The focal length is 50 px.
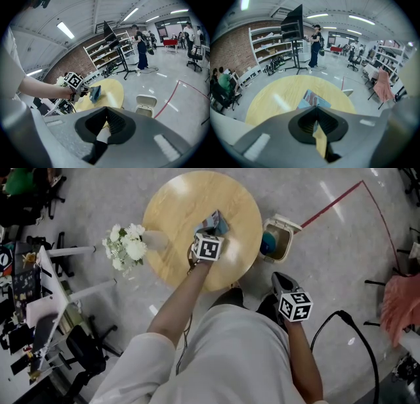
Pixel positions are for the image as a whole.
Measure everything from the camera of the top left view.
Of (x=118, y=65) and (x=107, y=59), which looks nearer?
(x=107, y=59)

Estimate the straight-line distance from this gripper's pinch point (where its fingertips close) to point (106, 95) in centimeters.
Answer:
30.3

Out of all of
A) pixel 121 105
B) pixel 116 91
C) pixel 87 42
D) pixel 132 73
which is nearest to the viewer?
pixel 121 105

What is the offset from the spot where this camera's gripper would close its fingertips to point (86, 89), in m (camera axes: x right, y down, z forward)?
(-0.118, -0.009, 0.196)

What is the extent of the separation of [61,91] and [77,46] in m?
3.747

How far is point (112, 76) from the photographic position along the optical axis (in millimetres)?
2381

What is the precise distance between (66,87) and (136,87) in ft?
4.462

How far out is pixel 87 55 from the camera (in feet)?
9.697

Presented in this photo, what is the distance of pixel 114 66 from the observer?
9.210 feet

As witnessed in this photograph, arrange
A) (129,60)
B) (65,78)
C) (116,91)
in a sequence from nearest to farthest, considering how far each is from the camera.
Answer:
(65,78)
(116,91)
(129,60)

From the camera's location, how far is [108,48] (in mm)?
2934

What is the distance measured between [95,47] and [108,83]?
330.8cm

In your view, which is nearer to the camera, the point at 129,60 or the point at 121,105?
the point at 121,105

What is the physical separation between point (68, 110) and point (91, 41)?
402.2 centimetres

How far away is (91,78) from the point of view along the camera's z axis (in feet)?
11.799

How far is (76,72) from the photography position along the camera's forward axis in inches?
124.43

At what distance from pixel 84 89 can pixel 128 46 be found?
433.0 cm

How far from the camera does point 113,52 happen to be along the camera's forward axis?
126.20 inches

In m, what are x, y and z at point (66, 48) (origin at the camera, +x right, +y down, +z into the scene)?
(-2.503, -2.091, 2.256)

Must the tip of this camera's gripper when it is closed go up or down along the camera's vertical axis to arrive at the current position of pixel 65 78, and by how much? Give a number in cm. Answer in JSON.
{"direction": "up", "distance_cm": 7.4}

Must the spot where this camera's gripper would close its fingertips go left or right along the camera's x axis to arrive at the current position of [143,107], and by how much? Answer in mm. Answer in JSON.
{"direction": "right", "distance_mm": 417}

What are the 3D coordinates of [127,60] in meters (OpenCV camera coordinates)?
(1.163, -1.199, 2.472)

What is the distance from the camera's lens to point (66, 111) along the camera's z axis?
1701 millimetres

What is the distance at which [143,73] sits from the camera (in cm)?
143.1

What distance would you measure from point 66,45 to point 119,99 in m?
4.092

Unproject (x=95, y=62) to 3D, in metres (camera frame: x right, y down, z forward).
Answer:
(-0.720, -1.350, 3.133)

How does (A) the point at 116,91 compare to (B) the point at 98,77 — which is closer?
(A) the point at 116,91
